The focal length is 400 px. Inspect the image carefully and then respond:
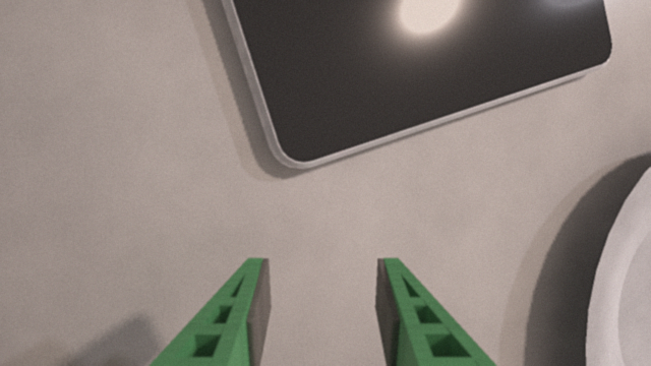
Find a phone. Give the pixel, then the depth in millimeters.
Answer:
(401, 64), 139 millimeters

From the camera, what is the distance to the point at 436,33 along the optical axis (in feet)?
0.471

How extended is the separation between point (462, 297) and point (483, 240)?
0.081 feet

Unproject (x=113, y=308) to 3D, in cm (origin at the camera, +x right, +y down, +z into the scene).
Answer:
(-6.4, 3.8, 12.0)

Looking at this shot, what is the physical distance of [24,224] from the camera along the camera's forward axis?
4.44 inches

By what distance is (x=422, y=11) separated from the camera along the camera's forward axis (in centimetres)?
14.1

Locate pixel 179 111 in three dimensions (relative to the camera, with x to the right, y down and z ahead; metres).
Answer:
(-0.045, -0.022, 0.125)

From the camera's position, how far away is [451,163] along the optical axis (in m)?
0.157

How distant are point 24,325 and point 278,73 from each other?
10.3 cm

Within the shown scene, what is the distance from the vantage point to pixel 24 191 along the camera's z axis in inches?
4.43

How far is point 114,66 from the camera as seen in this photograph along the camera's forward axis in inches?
4.67

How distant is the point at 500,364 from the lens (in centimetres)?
16.8

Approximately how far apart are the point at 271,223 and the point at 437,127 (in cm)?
7.4

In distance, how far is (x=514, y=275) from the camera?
0.168m

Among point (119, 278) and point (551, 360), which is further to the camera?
point (551, 360)

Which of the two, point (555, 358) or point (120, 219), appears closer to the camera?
point (120, 219)
